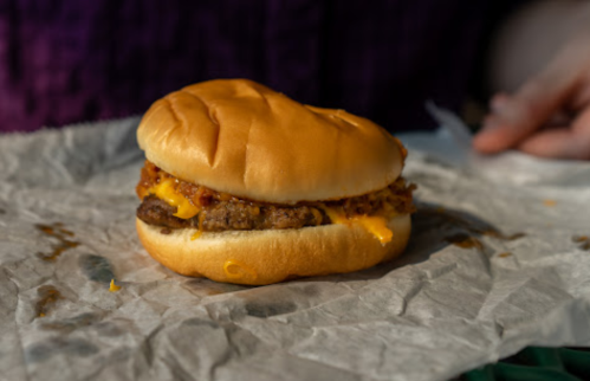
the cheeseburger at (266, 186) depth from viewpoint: 32 cm.
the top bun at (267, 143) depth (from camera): 32 cm.
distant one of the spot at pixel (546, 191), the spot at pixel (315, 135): The spot at pixel (546, 191).
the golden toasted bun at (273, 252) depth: 32 cm.
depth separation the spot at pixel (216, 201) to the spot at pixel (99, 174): 14 cm.
